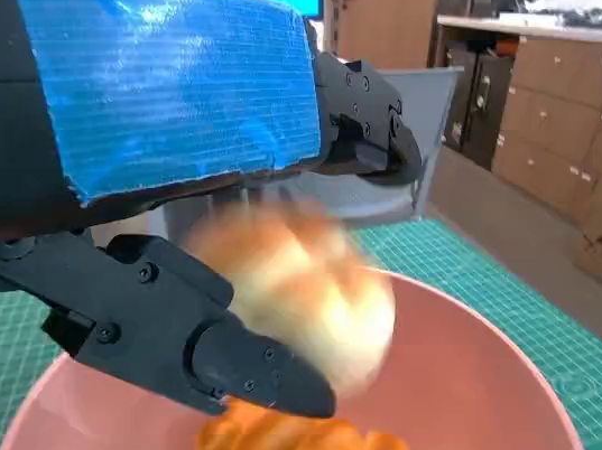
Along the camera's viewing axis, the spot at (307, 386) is 12.0 cm out.
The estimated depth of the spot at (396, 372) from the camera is 23.8 cm.
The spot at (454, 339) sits 21.6 cm from the camera.
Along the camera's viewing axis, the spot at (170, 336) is 9.4 cm out.
